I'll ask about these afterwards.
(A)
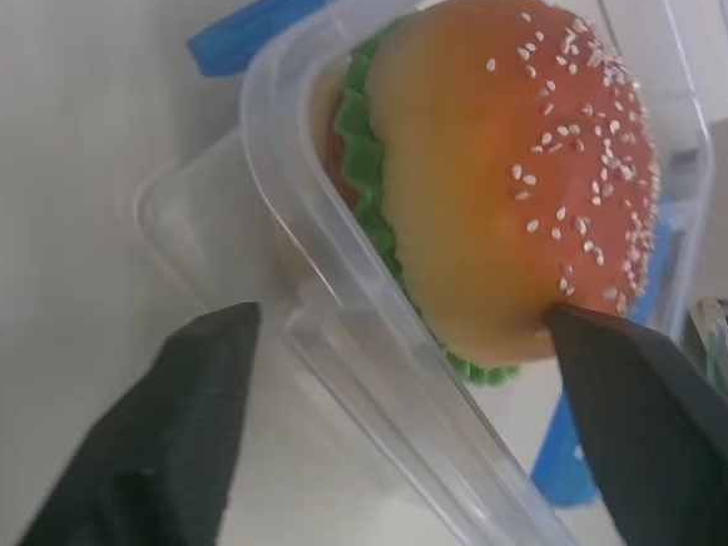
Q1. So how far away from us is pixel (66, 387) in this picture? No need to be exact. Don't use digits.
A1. One hundred one millimetres

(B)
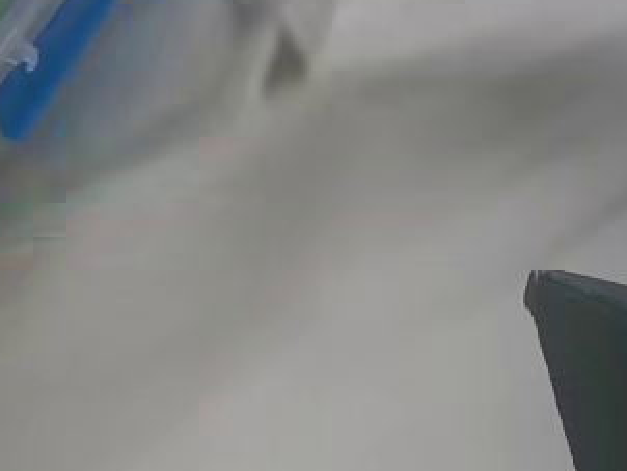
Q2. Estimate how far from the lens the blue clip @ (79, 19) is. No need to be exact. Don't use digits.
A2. Two hundred ninety-five millimetres

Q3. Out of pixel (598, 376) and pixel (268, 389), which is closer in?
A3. Pixel (598, 376)

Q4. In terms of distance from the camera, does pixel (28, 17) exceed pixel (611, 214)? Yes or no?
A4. No

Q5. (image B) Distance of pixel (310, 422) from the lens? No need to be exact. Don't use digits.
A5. Two hundred sixty-two millimetres

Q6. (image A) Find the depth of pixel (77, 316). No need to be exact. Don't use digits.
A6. One hundred two millimetres

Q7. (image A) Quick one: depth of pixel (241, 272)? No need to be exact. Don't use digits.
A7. One hundred twenty-two millimetres

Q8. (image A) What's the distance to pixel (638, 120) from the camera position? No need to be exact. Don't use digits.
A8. One hundred fourteen millimetres

